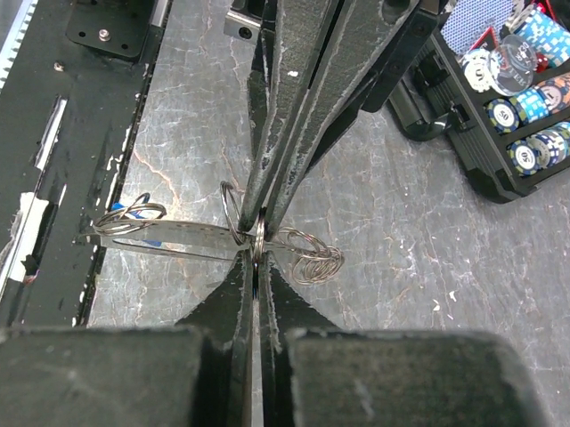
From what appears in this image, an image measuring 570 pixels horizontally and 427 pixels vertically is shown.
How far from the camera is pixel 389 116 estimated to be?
1.495ft

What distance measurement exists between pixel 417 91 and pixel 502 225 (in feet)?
0.61

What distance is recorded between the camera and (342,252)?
0.39m

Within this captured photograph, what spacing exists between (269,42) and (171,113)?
0.815 ft

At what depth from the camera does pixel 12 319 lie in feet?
0.94

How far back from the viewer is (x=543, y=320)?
0.45 metres

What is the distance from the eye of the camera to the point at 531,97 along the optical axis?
0.45 meters

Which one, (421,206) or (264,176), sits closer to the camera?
(264,176)

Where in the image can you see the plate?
[170, 237]

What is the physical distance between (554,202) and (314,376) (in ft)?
1.90

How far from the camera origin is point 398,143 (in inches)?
17.71

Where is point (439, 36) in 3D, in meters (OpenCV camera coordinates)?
(0.170, -0.195, 0.434)

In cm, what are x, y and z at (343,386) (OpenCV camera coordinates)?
(0.5, 1.4, 3.1)

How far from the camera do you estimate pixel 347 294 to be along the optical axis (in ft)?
1.25

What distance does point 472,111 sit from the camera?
419mm

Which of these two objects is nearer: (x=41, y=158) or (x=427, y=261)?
(x=41, y=158)

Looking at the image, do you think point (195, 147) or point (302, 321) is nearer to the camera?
point (302, 321)

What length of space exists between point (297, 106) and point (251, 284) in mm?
57
